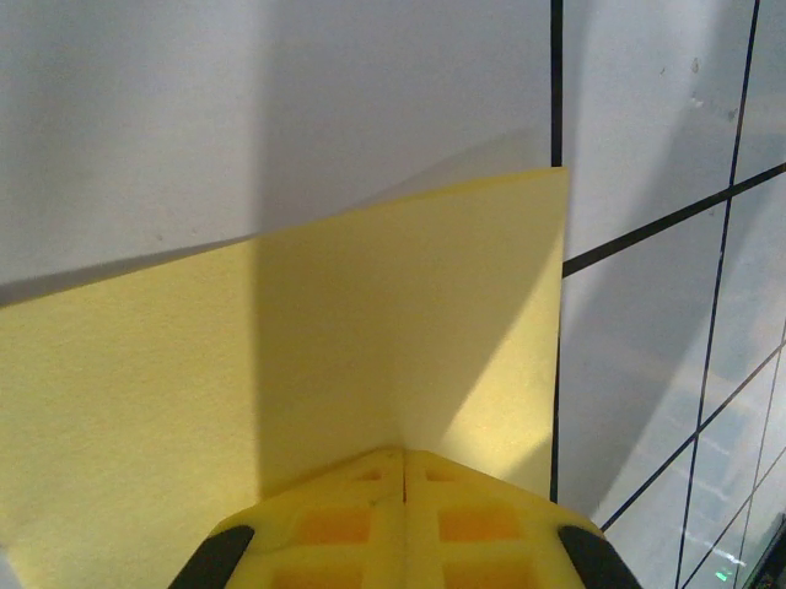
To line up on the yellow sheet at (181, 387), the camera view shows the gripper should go up.
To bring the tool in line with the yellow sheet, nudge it left.
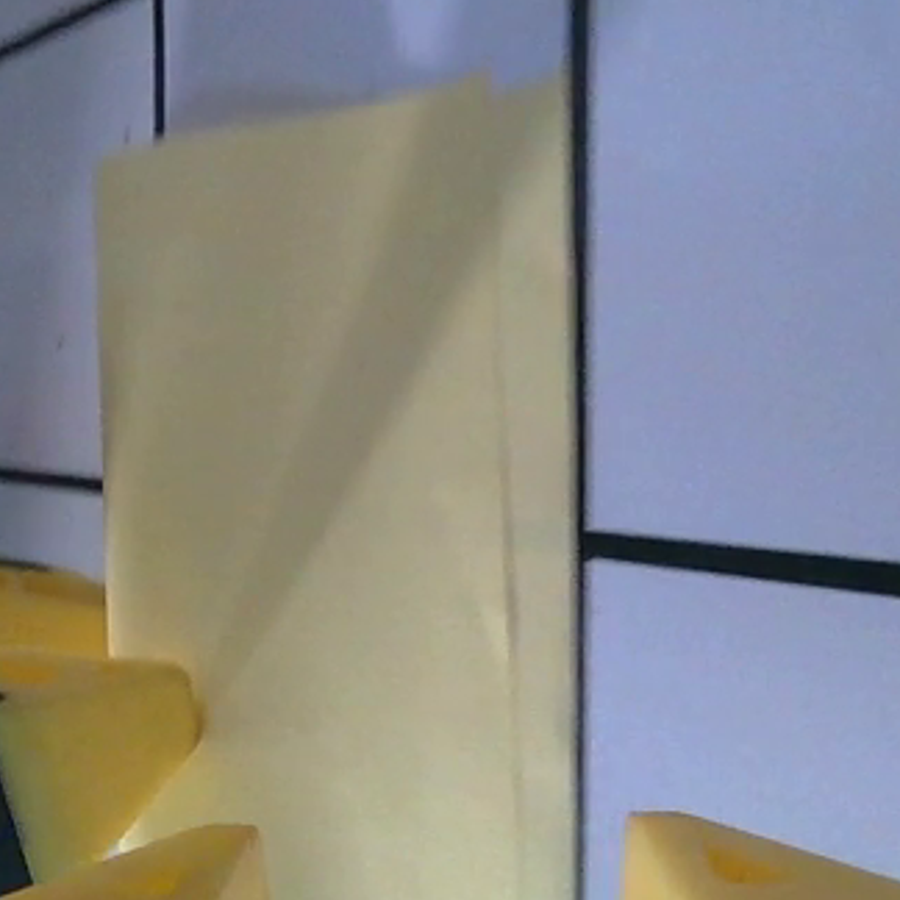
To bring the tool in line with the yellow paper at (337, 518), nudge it left.
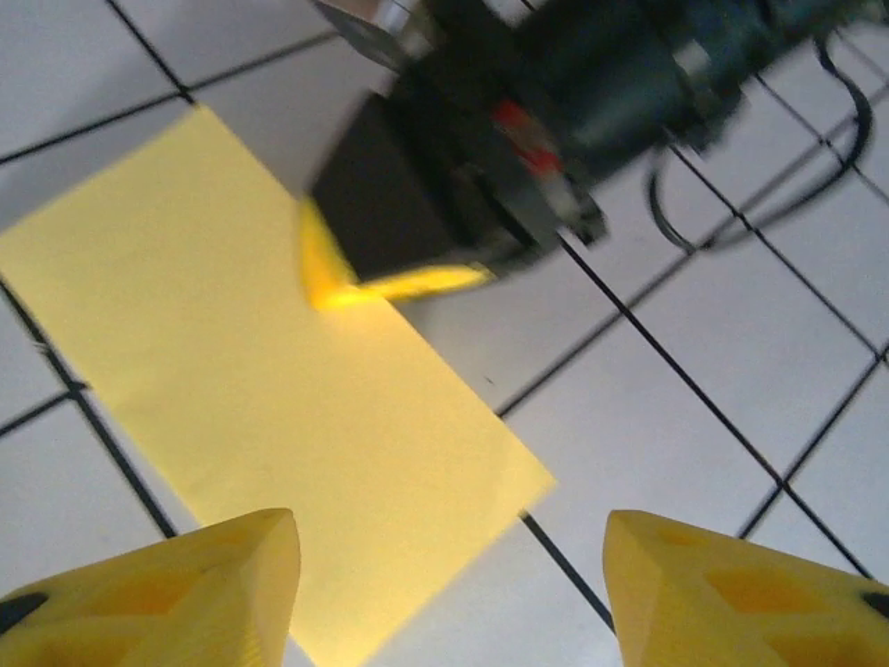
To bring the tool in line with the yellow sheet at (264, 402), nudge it left.
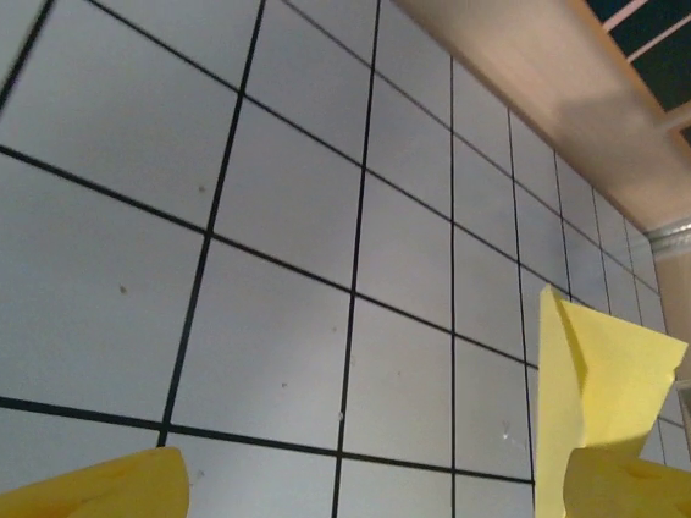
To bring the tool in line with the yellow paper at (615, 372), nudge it right.
